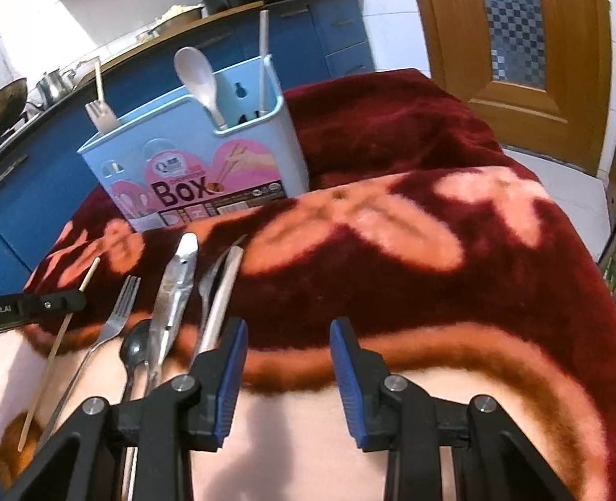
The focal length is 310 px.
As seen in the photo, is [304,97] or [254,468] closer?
[254,468]

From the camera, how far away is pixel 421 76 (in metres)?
0.384

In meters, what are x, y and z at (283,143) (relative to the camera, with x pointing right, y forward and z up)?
(-0.018, 0.220, 0.080)

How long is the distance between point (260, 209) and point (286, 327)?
0.377ft

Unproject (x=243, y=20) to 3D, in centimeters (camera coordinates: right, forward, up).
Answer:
(-18.6, 73.9, 71.1)

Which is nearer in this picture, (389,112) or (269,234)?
(269,234)

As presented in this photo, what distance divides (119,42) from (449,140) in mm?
1278

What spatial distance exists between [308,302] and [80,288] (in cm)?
22.1

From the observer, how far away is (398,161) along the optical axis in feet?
0.862

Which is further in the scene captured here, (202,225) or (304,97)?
(304,97)

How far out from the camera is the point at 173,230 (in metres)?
0.254

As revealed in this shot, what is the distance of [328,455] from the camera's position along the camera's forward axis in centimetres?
10.4

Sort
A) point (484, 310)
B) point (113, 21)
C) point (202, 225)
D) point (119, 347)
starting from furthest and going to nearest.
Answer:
point (113, 21) → point (202, 225) → point (119, 347) → point (484, 310)

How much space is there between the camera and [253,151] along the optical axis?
0.710 ft

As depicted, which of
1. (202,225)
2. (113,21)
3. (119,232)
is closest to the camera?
(202,225)

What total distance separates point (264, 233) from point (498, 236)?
0.506ft

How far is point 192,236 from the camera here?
227 millimetres

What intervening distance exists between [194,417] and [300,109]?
1.314 feet

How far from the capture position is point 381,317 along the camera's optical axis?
0.473ft

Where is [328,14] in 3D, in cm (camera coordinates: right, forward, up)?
(10.1, 98.2, 96.0)

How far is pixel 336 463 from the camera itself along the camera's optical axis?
100 mm

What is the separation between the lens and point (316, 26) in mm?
962

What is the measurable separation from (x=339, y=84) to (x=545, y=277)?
1.358 feet
